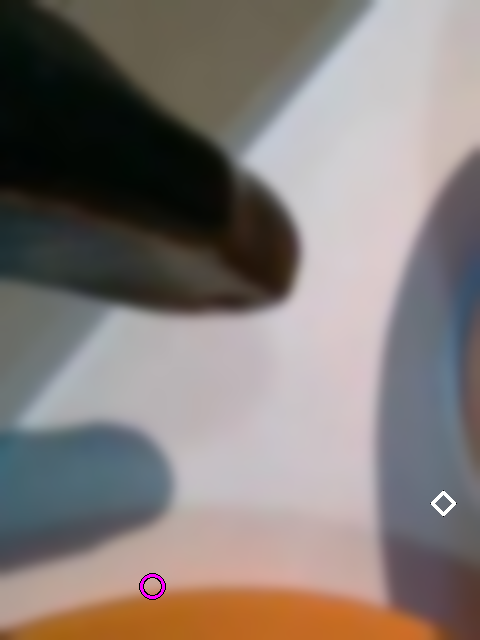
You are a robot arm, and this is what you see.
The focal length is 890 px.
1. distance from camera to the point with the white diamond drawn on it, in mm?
Approximately 202mm
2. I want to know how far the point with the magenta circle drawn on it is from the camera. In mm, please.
Approximately 151mm
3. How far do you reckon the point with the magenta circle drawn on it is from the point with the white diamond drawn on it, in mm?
Approximately 81mm
